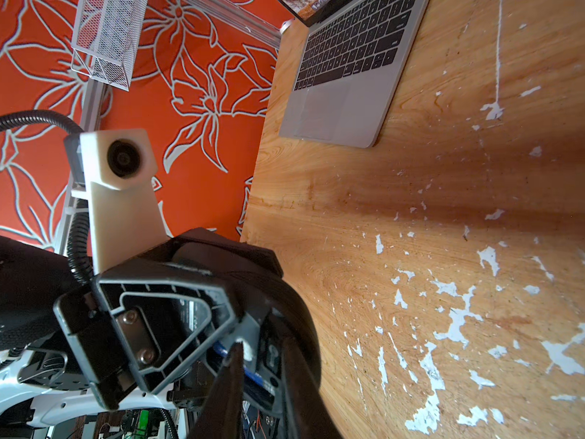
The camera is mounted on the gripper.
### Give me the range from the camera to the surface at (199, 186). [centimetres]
approx. 67.7 centimetres

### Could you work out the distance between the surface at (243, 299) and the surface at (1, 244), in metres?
approx. 0.187 metres

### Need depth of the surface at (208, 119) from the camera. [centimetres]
approx. 67.2 centimetres

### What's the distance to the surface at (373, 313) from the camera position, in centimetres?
approx. 27.1 centimetres

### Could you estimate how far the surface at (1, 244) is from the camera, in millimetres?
approx. 149 millimetres

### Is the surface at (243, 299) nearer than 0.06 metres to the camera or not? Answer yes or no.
no

